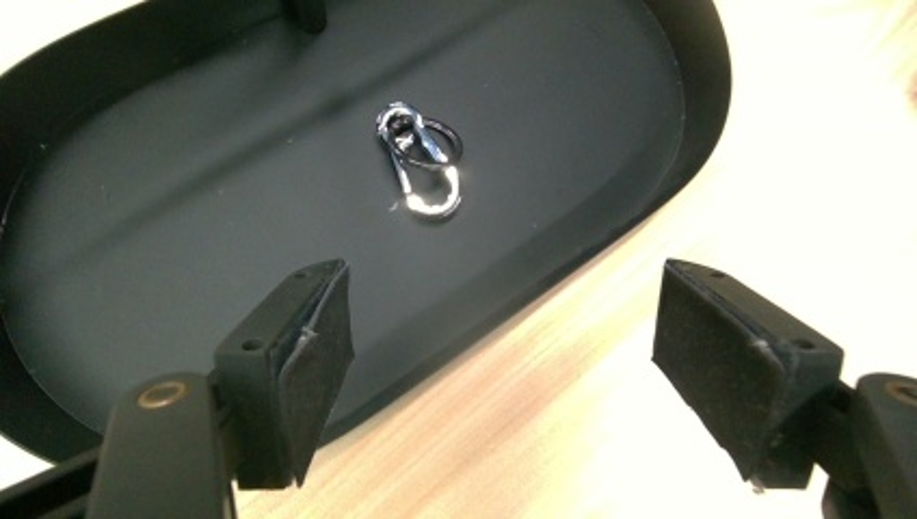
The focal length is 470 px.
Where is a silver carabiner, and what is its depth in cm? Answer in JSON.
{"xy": [403, 126], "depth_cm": 19.2}
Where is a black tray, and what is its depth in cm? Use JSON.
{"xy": [200, 176], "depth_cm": 17.4}
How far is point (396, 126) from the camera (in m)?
0.19
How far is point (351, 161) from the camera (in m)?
0.19
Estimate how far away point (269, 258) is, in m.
0.17
